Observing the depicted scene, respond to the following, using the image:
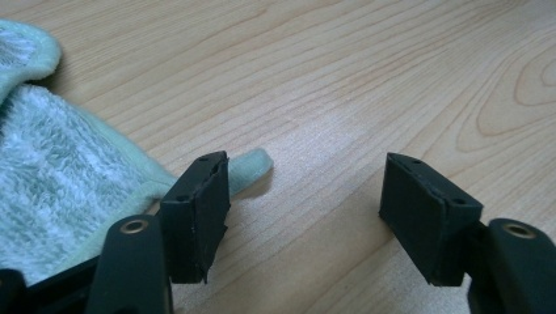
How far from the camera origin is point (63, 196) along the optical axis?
103 mm

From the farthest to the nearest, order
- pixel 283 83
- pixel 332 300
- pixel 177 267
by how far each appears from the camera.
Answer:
pixel 283 83 → pixel 332 300 → pixel 177 267

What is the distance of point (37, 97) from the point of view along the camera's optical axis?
0.370 ft

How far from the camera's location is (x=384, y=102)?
0.436ft

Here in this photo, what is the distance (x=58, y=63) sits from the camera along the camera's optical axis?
0.139m

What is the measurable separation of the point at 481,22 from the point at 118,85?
202 mm

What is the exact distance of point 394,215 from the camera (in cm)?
8.6

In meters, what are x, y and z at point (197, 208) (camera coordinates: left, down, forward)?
(0.018, 0.012, 0.065)

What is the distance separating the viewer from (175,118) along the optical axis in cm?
12.8

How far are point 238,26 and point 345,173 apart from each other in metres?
0.106

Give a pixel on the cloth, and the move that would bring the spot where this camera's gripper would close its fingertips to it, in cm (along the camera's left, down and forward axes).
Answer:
(59, 190), offset (9.0, 0.5, -1.0)

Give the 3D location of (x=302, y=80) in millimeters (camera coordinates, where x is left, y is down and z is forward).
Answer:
(-12, -38, 140)

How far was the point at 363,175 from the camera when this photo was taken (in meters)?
0.114

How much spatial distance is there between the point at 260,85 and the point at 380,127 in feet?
0.196

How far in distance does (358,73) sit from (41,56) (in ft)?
0.500

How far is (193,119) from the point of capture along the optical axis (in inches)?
5.03

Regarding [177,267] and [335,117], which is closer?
[177,267]

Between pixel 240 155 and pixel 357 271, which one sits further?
pixel 240 155
